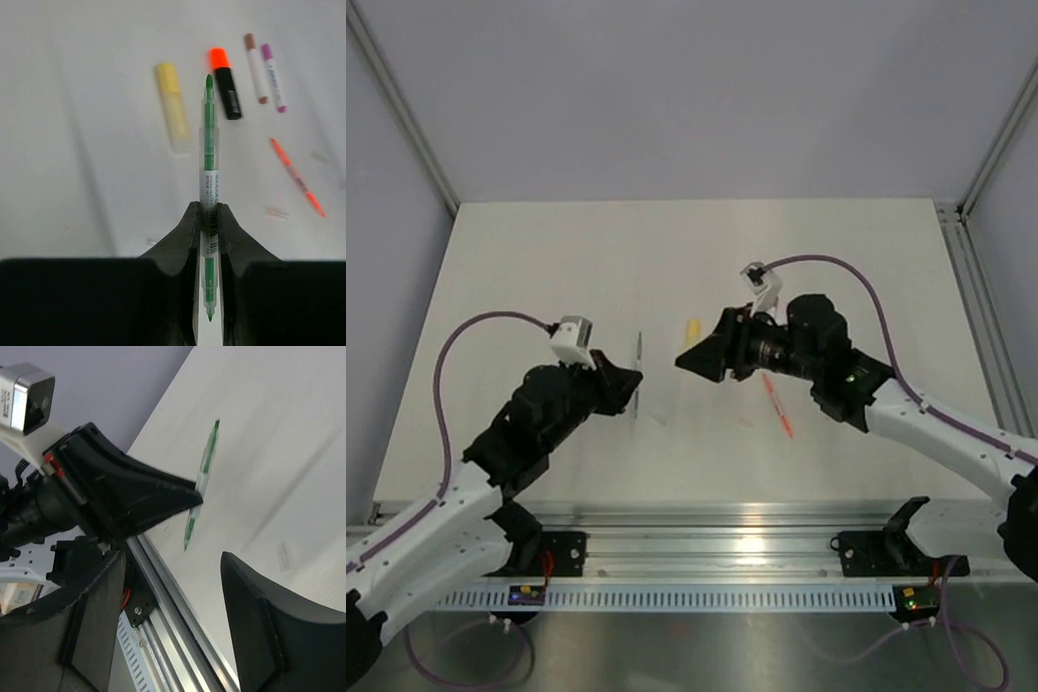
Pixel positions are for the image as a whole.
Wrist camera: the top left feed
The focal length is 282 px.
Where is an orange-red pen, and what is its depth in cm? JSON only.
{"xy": [297, 176], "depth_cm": 40.7}
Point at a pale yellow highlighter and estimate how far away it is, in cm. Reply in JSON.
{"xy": [172, 108], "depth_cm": 33.3}
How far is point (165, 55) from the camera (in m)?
0.36
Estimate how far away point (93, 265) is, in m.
0.03
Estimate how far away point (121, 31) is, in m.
0.34
